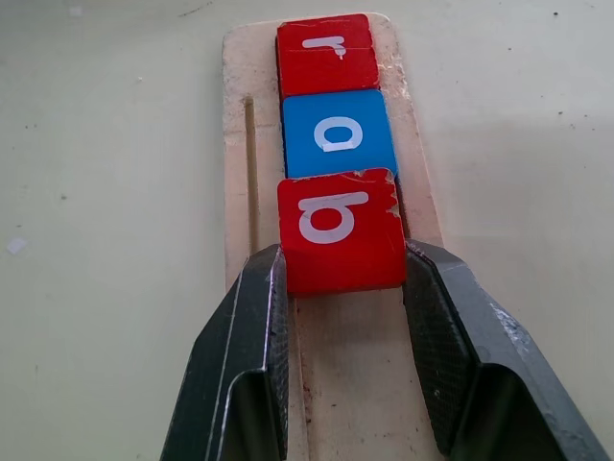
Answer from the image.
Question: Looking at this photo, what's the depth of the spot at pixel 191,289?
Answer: 107 mm.

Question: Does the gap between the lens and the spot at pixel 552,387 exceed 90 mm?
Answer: No.

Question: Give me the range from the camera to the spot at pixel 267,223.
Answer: 109 mm.

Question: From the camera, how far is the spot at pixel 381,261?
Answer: 89 mm.

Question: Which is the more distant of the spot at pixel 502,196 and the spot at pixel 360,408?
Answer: The spot at pixel 502,196.

